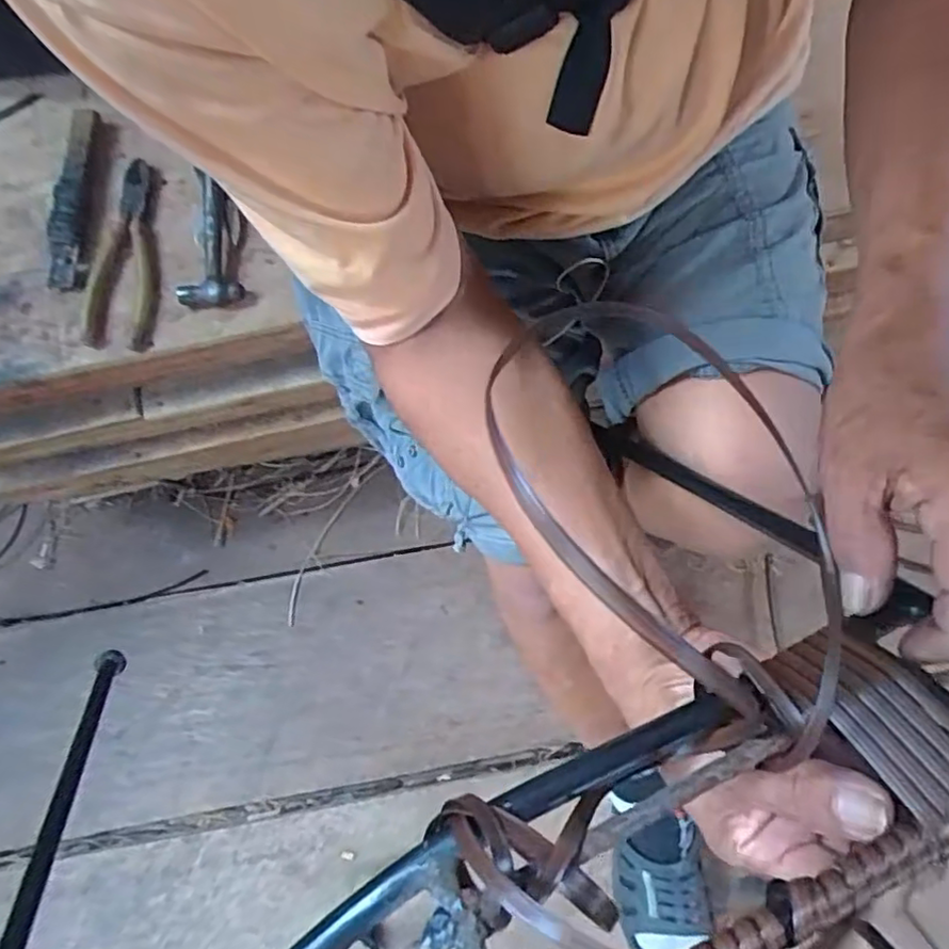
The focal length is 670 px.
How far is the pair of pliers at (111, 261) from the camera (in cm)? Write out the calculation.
Edges: (128, 164), (103, 347)
Physical size parallel to the image plane ≈ 16.0 cm
Apparent size = √((128 - 103)² + (347 - 164)²) = 185 px
Depth = focal length × physical size / apparent size = 670 × 16.0 / 185 = 57.9 cm
